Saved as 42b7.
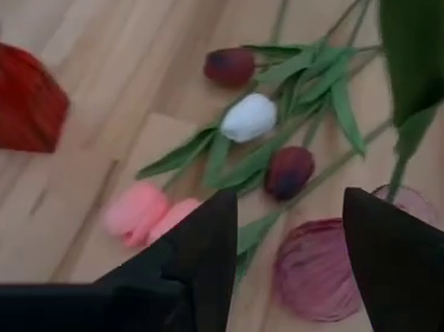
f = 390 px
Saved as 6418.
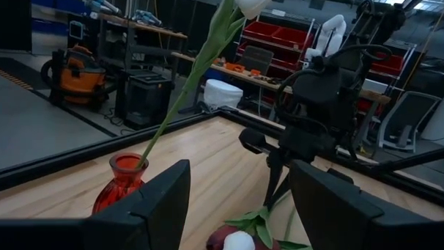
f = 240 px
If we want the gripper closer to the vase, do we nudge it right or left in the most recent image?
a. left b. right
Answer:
a
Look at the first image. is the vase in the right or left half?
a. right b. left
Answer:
b
